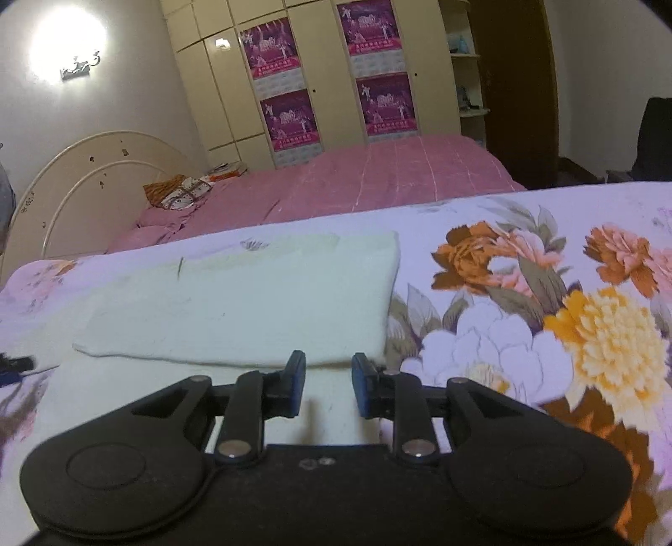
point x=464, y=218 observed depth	0.323 metres
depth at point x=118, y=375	0.244 metres
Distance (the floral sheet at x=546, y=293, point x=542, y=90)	3.199 metres
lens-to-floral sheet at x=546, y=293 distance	0.211 metres
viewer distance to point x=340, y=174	1.351 metres
